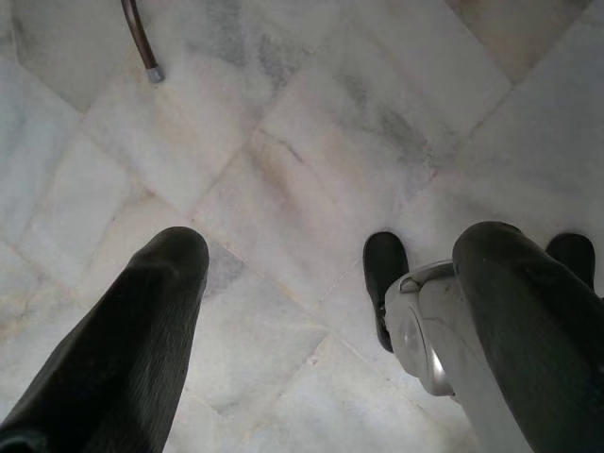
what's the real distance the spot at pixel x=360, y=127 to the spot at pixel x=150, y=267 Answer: 56.2 cm.
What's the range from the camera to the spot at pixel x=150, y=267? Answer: 7.6 cm.
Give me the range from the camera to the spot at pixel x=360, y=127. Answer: 60.2 cm.
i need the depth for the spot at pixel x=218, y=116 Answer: 62.6 cm.
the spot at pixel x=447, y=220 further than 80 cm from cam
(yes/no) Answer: No.
